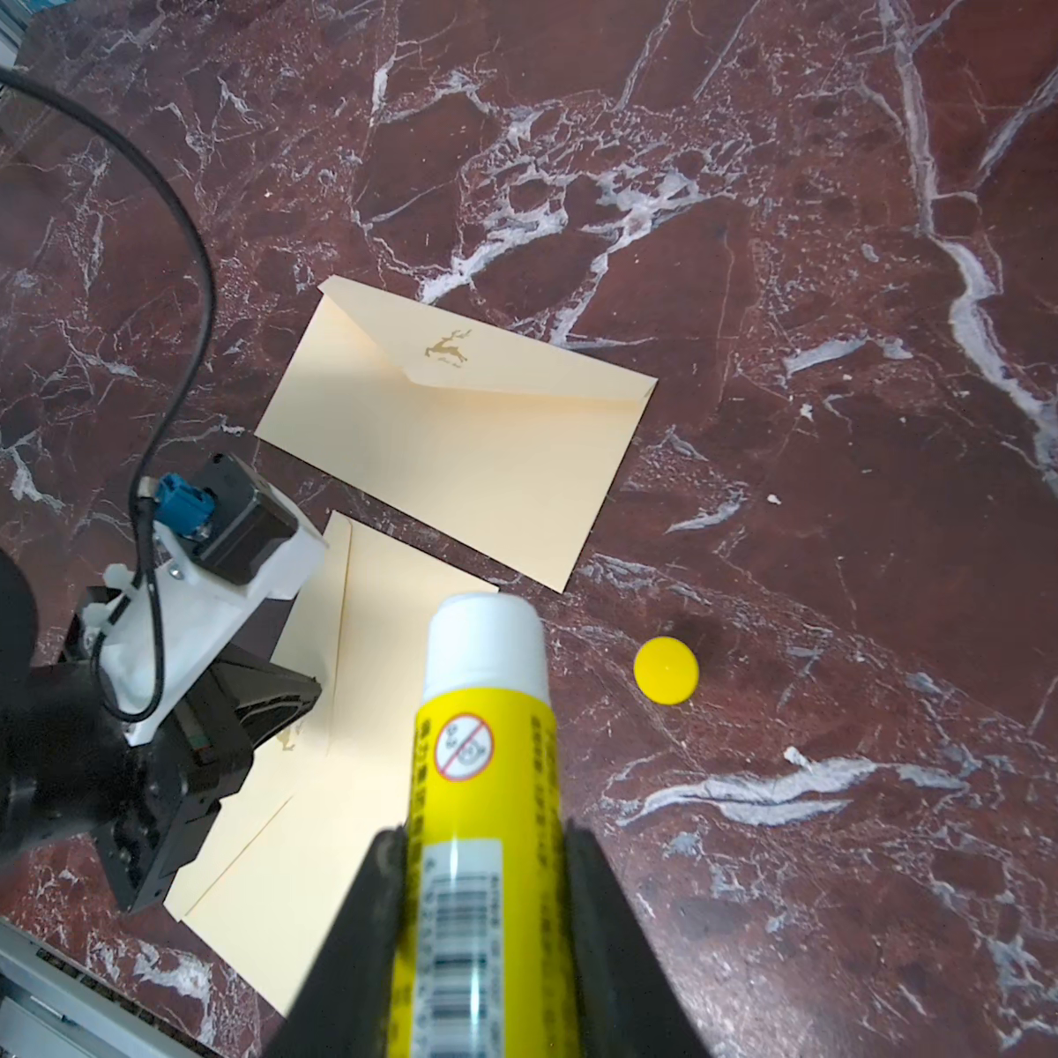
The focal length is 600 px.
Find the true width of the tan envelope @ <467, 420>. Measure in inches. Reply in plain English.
The real width of the tan envelope @ <467, 420> is roughly 4.2 inches.
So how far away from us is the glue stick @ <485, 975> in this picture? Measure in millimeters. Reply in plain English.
Measured from the camera, the glue stick @ <485, 975> is 67 millimeters away.
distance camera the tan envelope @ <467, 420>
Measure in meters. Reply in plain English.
The camera sees the tan envelope @ <467, 420> at a depth of 0.328 meters.
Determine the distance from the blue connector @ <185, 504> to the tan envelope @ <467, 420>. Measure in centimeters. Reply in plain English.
A string stretched from the blue connector @ <185, 504> to the tan envelope @ <467, 420> would measure 17.0 centimeters.
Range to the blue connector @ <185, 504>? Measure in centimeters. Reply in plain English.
The distance from the camera to the blue connector @ <185, 504> is 19.0 centimeters.
